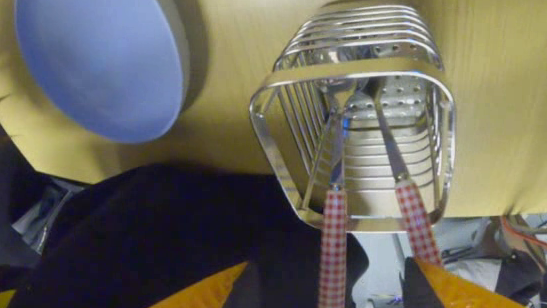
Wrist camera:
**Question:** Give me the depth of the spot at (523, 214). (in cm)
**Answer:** ~26.9 centimeters

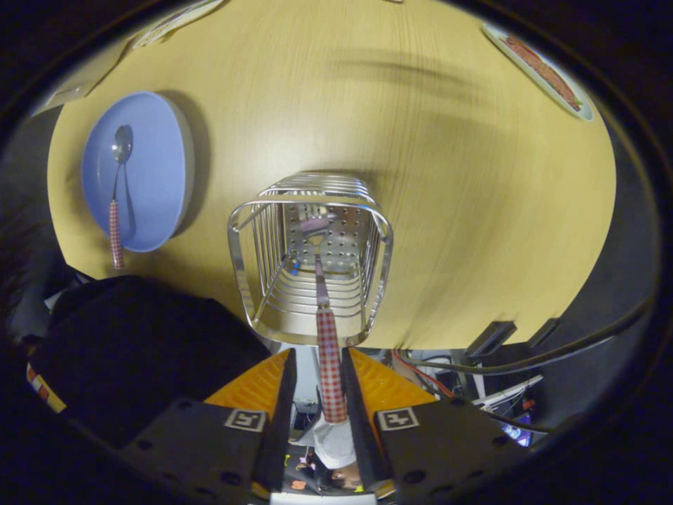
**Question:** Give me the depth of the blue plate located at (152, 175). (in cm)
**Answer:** ~17.2 centimeters

